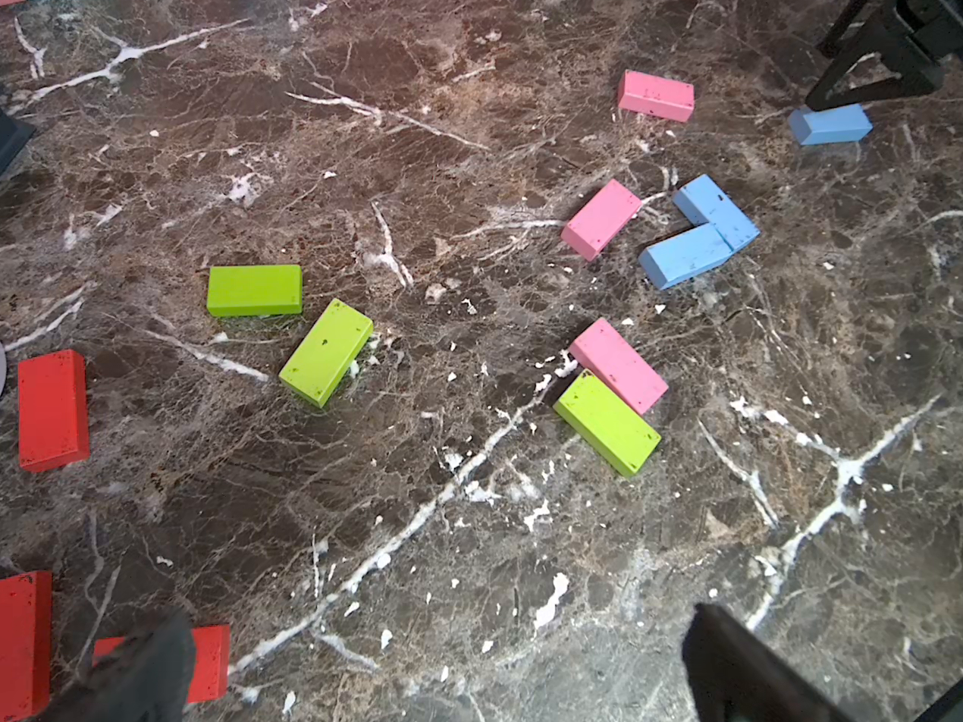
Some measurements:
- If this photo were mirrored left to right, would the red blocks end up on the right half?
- Yes
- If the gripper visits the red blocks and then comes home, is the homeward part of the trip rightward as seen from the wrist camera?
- Yes
